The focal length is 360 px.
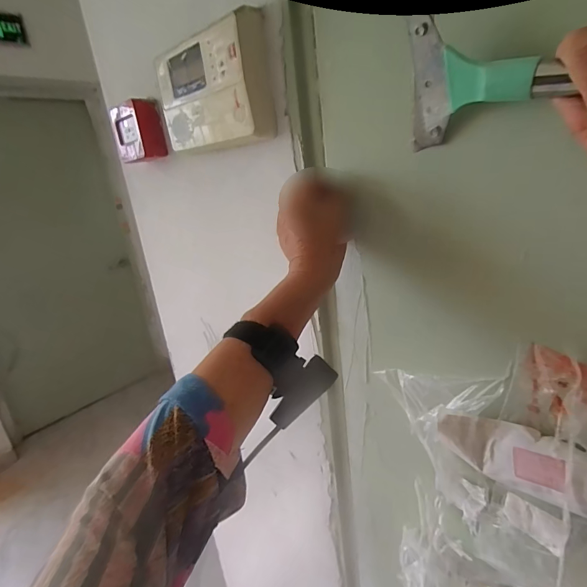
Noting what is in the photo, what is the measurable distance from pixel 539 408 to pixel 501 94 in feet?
0.854

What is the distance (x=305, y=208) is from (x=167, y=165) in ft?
1.147

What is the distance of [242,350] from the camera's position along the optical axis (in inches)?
11.28

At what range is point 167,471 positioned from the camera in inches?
9.01

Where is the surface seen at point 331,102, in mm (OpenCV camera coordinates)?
(40, -201, 380)

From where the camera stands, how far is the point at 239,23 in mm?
366

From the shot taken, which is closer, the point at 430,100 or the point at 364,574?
the point at 430,100

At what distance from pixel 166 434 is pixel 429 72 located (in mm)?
326

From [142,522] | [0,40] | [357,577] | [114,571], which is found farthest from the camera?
[0,40]

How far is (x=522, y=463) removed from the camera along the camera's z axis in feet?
1.084

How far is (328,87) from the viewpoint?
1.232 feet

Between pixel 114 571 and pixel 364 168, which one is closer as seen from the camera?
pixel 114 571

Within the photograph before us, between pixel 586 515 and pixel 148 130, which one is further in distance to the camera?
pixel 148 130

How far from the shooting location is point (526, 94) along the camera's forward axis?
0.237 meters

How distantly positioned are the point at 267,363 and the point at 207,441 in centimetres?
7.5

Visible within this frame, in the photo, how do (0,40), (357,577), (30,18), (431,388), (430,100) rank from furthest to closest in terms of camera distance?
(30,18) > (0,40) > (357,577) > (431,388) > (430,100)

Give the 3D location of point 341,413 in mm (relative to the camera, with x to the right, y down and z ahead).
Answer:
(69, 171, 521)

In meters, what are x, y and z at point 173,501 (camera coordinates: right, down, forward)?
(-0.074, 0.128, 0.224)

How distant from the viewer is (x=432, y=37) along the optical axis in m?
0.261

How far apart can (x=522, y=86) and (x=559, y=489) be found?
32.1 cm

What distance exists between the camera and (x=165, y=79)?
470 millimetres

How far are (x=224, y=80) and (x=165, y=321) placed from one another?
1.766 feet

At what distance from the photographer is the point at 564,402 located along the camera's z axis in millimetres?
304
